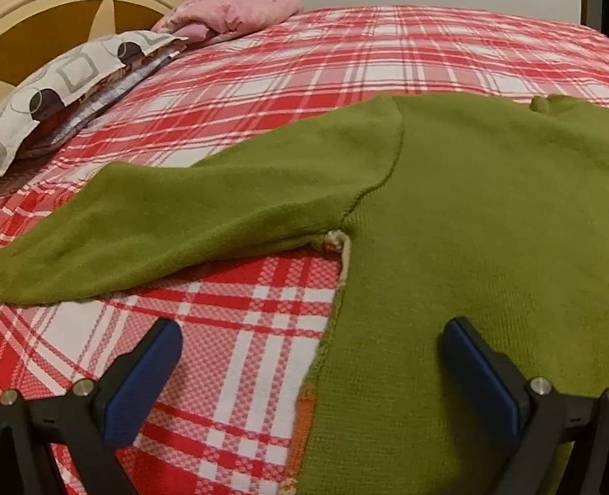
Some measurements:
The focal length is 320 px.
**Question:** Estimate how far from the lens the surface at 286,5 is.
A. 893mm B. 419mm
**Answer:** A. 893mm

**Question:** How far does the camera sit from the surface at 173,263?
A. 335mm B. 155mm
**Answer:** B. 155mm

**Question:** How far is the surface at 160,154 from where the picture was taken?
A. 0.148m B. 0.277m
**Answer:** B. 0.277m

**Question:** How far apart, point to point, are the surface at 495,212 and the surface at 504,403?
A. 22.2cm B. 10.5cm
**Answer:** B. 10.5cm

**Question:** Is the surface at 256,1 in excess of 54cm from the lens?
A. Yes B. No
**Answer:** A. Yes

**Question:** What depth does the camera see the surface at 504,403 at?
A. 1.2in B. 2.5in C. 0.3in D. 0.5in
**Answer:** B. 2.5in

